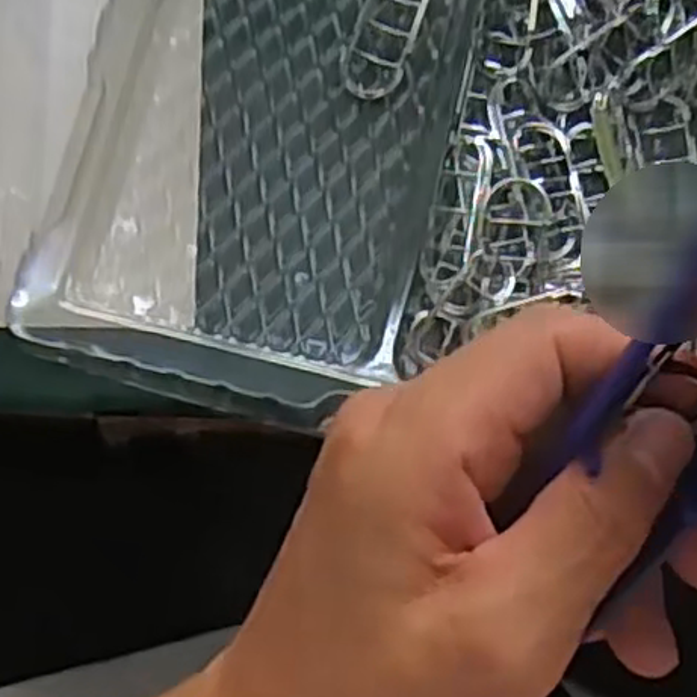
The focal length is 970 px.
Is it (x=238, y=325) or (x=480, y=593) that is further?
(x=238, y=325)

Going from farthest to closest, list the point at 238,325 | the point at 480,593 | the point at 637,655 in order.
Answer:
the point at 238,325 → the point at 637,655 → the point at 480,593

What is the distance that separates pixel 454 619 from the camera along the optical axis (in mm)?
196

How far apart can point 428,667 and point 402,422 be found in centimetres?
4.9

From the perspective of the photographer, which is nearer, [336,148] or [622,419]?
[622,419]

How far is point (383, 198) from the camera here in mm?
342

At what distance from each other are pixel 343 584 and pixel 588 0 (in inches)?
9.51

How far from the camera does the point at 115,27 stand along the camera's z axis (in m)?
0.32

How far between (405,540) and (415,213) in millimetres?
163

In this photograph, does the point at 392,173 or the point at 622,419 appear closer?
the point at 622,419

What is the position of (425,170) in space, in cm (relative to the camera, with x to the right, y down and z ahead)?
(2.7, -6.4, 34.2)

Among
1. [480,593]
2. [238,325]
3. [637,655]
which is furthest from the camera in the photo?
[238,325]

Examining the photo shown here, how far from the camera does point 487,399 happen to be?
20.6 cm

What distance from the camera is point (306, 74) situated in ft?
1.14

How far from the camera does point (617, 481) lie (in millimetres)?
206

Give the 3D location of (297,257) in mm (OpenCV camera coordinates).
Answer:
(-18, -32, 338)

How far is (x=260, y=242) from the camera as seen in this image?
338 mm

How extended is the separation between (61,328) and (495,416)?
15.5 cm

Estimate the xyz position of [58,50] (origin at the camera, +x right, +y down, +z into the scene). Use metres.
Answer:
(-0.103, -0.106, 0.346)

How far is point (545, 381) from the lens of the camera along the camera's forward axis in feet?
0.69

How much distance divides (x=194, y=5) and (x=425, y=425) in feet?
0.69

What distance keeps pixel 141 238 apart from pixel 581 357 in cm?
17.7

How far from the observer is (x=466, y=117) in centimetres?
34.6
